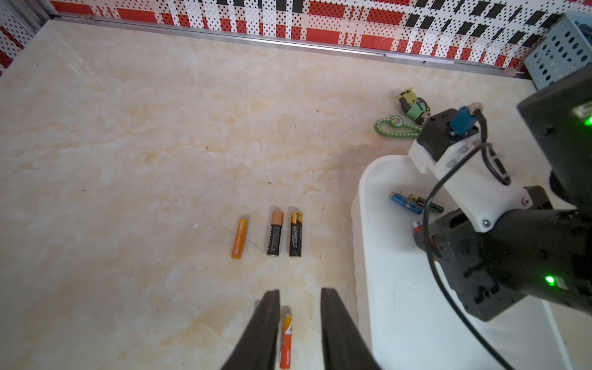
Query: How far off are the gripper fingertips from the orange battery located at column 285, row 336? Report lengths in inches. Answer in JSON.
Result: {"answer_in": 5.7}
